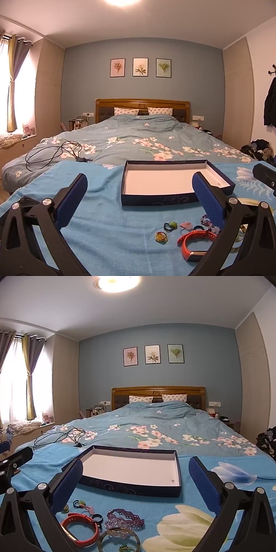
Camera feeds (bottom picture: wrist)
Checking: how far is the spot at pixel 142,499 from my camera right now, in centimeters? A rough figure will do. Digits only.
23
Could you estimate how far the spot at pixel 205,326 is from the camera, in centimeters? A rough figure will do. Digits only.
197
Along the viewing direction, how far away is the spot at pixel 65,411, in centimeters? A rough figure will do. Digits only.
253
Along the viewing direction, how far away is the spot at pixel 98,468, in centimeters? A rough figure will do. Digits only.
35
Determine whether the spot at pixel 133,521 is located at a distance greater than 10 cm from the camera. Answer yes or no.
Yes.
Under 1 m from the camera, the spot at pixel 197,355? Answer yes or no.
No.
